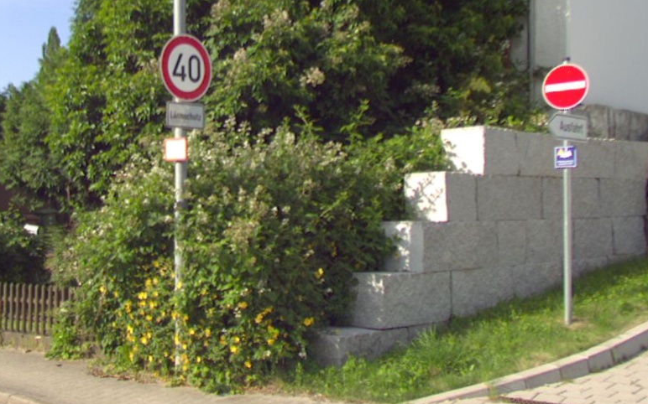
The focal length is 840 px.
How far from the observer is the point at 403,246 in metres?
8.78

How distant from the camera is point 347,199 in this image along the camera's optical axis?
810 centimetres

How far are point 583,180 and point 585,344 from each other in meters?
4.07

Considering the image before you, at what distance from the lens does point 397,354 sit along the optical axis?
8.04 meters

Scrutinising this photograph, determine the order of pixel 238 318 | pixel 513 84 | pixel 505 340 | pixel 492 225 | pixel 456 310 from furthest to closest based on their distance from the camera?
pixel 513 84 > pixel 492 225 > pixel 456 310 > pixel 505 340 > pixel 238 318

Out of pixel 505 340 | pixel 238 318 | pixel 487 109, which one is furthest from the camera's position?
pixel 487 109

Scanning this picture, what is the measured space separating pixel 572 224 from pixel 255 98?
4.20m

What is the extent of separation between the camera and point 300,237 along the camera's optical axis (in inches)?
317

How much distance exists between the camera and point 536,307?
30.3 feet

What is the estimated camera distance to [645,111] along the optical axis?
52.9ft

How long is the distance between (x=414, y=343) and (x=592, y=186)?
14.3 feet

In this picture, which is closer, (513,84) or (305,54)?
(305,54)

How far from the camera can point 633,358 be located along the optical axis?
312 inches

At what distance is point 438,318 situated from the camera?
880 cm

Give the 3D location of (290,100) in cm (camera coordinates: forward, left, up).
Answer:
(1082, 45, 126)

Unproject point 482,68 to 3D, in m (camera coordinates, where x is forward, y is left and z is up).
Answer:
(12.99, -2.21, 1.88)

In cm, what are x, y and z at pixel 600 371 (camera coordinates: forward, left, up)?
(759, -224, -138)

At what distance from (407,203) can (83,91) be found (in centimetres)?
596

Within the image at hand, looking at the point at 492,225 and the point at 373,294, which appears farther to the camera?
the point at 492,225

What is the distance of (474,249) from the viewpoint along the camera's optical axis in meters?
9.35

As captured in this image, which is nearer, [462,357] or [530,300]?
[462,357]

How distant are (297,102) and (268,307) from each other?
13.6ft

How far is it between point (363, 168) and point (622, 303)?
113 inches
